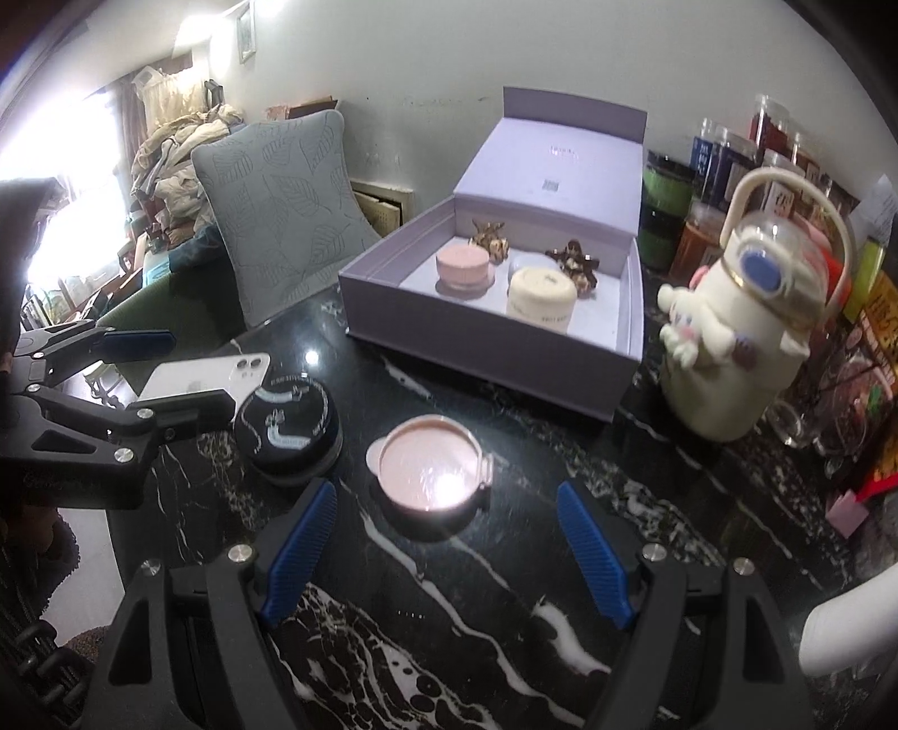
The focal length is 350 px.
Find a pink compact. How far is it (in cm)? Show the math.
Position in the image: (428, 465)
Edges: (385, 494), (473, 436)
Span in pixels = sqrt((473 - 385)^2 + (494 - 436)^2) = 105 px
True span: about 5.9 cm
Distance = focal length * true span / span in pixels = 350 * 5.9 / 105 = 19.7 cm
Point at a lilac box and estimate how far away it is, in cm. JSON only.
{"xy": [556, 170], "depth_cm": 35.7}
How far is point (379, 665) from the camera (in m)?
0.127
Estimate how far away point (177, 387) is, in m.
0.236
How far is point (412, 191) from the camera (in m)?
0.841
